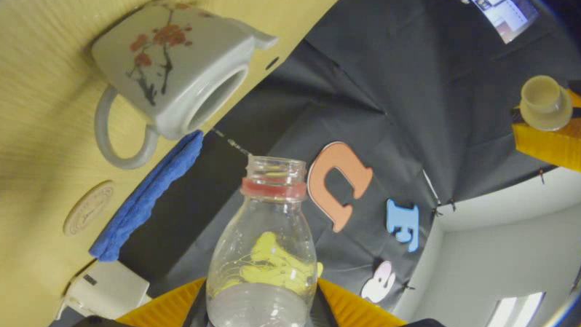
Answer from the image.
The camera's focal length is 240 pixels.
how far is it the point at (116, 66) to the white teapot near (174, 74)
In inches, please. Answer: approx 1.2 in
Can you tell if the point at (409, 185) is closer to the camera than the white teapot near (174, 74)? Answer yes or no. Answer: No
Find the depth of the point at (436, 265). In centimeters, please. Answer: Roughly 202.0 cm from the viewpoint.
